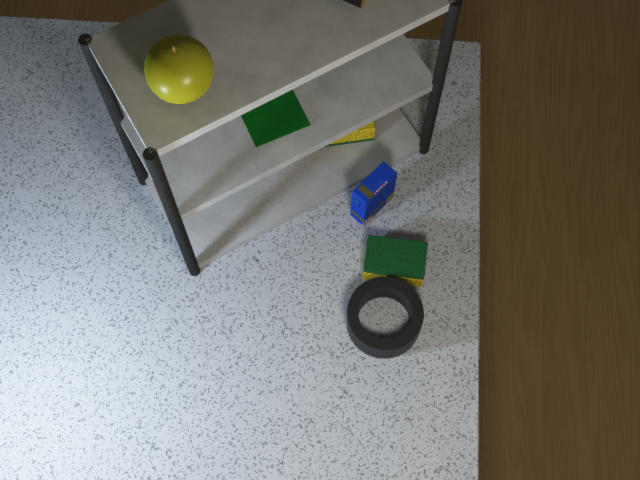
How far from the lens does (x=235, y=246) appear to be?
1400 mm

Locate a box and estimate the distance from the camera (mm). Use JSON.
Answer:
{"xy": [373, 193], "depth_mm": 1348}

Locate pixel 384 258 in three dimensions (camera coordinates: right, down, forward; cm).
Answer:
(9.3, 2.7, 136.3)

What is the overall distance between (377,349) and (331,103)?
1.122ft

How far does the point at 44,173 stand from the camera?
4.780 feet

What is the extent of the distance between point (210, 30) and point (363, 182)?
0.357 m

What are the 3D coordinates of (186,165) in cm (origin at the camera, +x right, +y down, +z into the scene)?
(-17.4, -9.7, 123.9)

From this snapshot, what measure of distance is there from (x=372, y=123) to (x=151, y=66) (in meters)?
0.490

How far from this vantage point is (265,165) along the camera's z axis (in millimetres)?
1238

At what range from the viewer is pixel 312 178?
1435mm

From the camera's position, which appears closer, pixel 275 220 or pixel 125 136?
pixel 125 136

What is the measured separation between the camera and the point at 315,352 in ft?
4.437

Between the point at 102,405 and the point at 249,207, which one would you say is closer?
the point at 102,405

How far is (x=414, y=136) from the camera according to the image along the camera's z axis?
1461 mm

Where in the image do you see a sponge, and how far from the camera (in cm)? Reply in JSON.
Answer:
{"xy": [395, 259], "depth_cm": 136.2}

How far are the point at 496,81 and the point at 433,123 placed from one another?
1115 mm

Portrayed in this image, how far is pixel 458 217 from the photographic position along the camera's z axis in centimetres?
142.7

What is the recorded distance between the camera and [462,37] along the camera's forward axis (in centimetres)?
247.5

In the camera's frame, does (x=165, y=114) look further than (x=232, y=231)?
No
